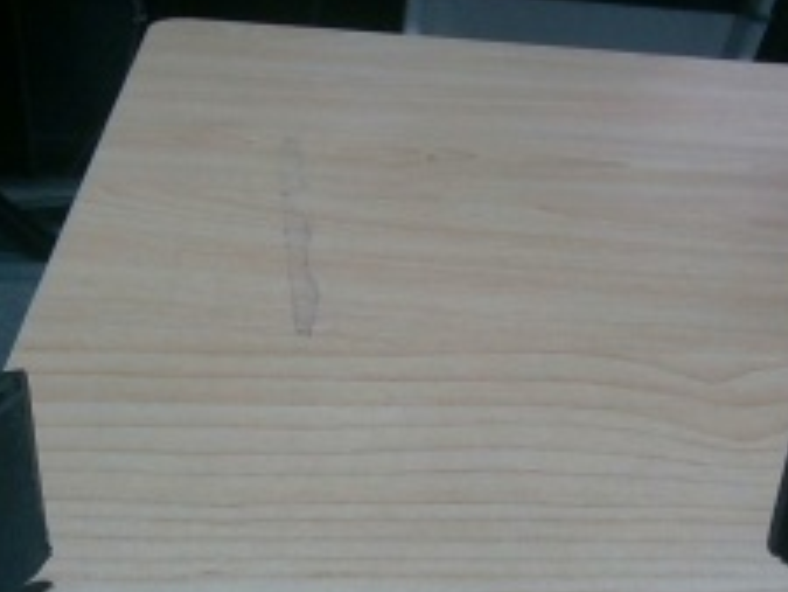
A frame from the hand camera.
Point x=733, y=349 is 0.0 centimetres above the table.
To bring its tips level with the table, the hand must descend 5.5 centimetres.
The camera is 13.1 centimetres above the table.
